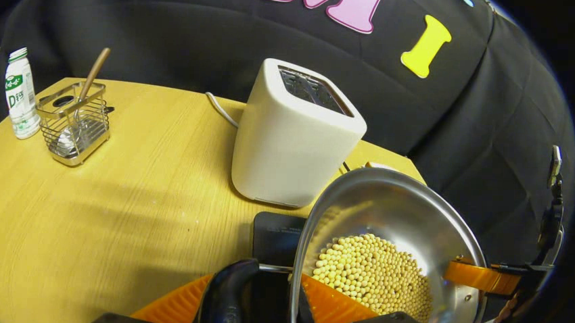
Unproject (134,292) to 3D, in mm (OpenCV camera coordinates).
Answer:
(-144, 143, 134)

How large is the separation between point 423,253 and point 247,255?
226mm

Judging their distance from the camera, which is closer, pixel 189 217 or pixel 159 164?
pixel 189 217

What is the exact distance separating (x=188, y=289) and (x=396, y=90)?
776mm

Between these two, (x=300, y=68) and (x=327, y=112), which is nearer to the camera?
(x=327, y=112)

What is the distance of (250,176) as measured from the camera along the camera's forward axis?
26.0cm

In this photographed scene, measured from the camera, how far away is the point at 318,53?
540 millimetres

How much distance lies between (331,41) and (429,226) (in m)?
0.550

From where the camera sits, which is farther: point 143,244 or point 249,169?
point 249,169

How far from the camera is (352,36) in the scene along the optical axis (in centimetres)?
50.1

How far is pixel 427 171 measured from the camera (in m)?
0.835

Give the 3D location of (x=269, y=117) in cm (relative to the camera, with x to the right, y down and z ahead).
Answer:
(-1.6, -4.8, 20.3)

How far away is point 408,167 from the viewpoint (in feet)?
1.829

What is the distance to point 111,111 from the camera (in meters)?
0.320

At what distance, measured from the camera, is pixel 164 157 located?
0.293m

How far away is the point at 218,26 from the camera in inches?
17.79

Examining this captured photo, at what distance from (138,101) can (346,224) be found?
0.472 metres

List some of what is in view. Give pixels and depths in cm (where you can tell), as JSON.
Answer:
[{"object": "black handle", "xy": [227, 319], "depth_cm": 7.2}, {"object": "table", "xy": [92, 227], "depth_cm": 16.2}, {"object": "toaster", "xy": [295, 133], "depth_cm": 20.9}, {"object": "bottle", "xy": [20, 103]}, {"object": "wire basket", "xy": [75, 123]}, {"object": "cooktop", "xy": [276, 238], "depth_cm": 19.2}]
